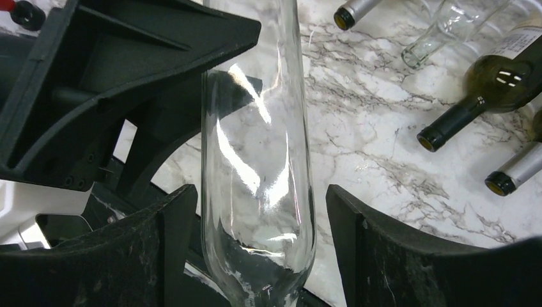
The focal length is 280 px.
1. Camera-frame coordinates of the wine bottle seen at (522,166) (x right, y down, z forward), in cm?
28.3, 1.3, 31.0
